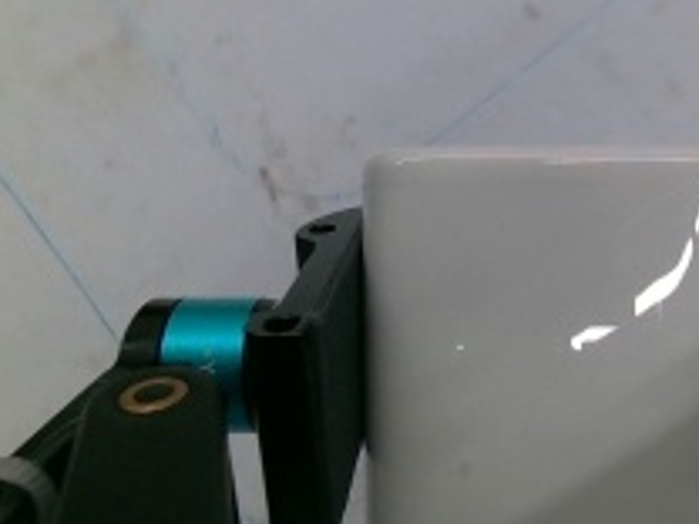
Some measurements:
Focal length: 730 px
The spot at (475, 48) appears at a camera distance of 20 centimetres.
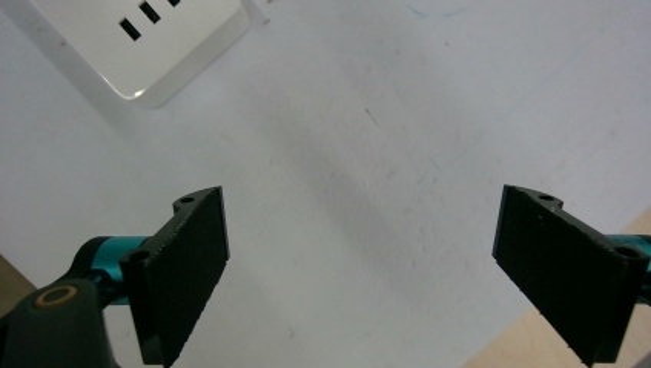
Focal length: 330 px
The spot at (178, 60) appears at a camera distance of 18 centimetres.
